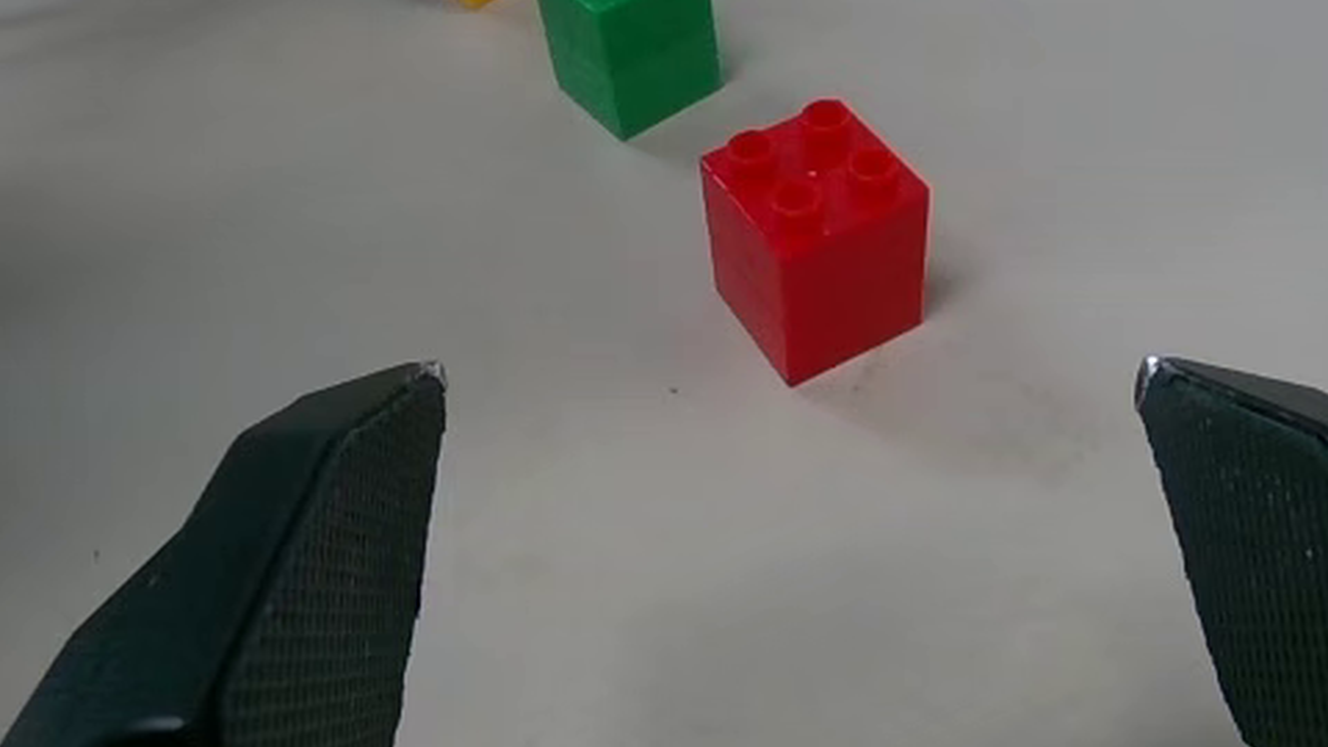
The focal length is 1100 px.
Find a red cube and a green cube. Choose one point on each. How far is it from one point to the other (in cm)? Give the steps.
Red cube: pixel (817, 208), depth: about 18.5 cm
Green cube: pixel (626, 4), depth: about 24.2 cm
Gap in the image plane: about 6.1 cm
Depth gap = 24.2 - 18.5 = 5.7 cm
Total distance = sqrt(gap in the image plane^2 + depth gap^2) = sqrt(6.1^2 + 5.7^2) = 8.3 cm
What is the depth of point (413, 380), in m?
0.094
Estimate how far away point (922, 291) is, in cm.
22.0
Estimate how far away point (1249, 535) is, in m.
0.084
